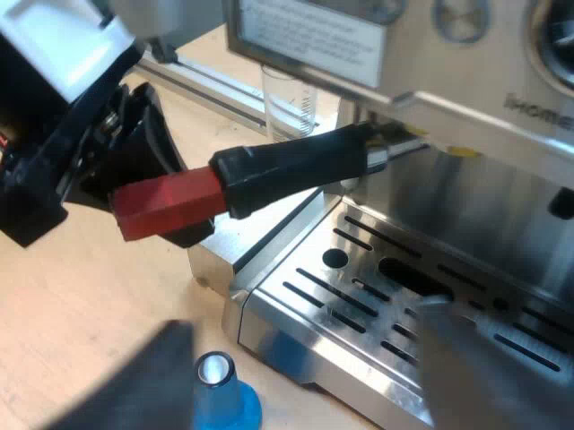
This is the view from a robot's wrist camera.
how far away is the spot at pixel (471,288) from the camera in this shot I'd estimate 0.377 m.
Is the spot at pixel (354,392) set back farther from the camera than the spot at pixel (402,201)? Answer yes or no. no
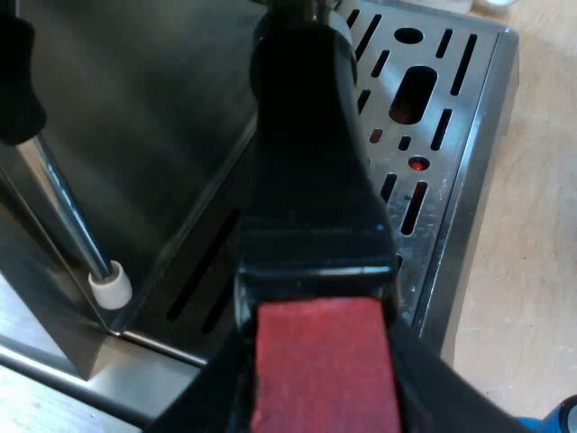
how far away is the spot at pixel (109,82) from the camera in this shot I'd estimate 0.180 m.
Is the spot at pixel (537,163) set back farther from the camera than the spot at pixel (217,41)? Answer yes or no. yes
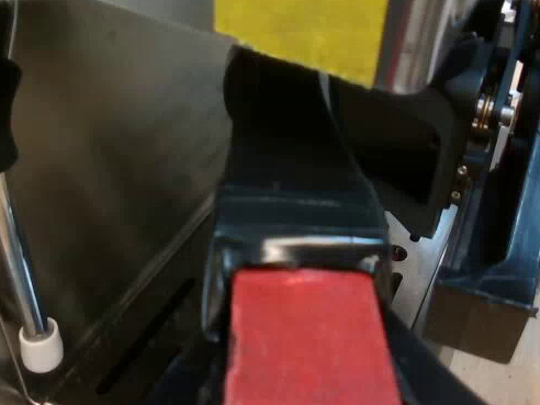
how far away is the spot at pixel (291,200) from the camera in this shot I'd estimate 0.093 m.
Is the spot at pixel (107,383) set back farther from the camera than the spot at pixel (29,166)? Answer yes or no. yes
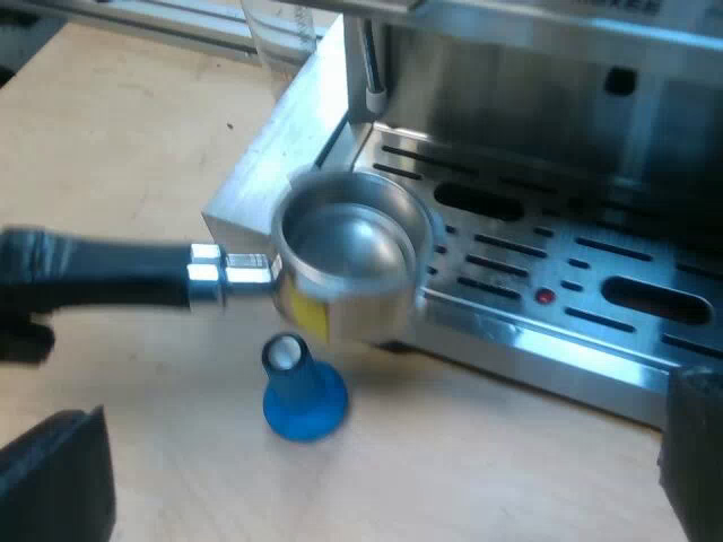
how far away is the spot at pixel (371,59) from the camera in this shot I'd estimate 0.409 m.
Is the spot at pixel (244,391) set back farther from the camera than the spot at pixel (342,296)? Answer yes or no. yes
